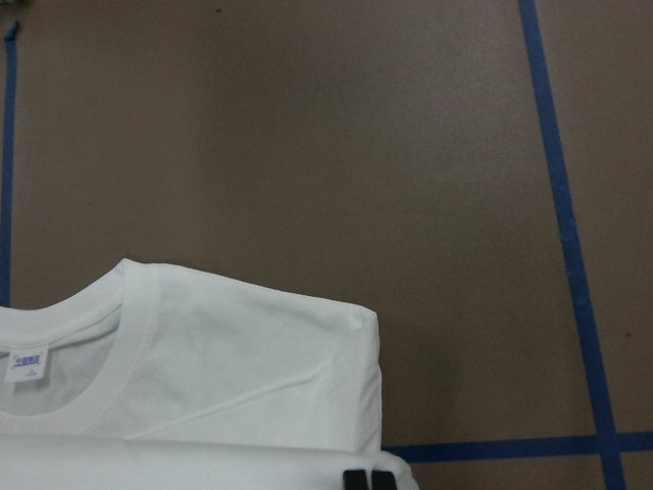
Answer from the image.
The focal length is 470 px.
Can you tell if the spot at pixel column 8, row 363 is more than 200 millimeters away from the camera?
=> yes
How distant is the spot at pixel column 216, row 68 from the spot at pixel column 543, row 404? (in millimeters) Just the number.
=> 314
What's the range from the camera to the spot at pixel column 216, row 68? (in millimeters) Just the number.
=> 353
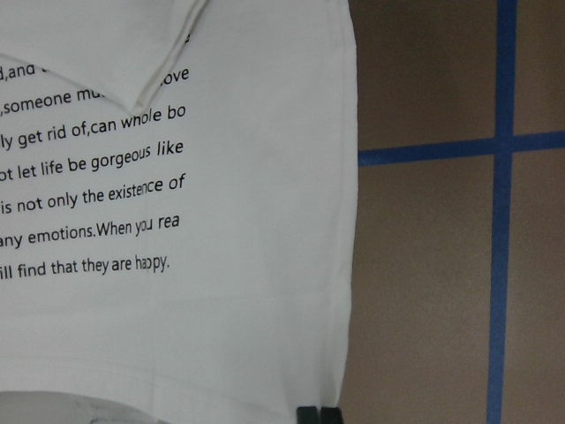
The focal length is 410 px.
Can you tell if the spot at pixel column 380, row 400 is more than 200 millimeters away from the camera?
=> yes
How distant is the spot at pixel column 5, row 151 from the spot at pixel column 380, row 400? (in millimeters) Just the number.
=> 306
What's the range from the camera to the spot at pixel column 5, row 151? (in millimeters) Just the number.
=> 243
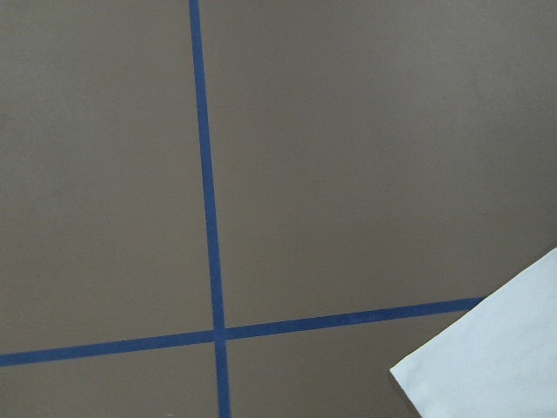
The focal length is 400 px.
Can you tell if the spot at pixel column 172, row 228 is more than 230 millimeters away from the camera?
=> yes
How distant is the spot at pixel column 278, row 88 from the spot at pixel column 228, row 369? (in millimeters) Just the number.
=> 270
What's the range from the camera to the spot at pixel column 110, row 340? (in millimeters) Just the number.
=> 353
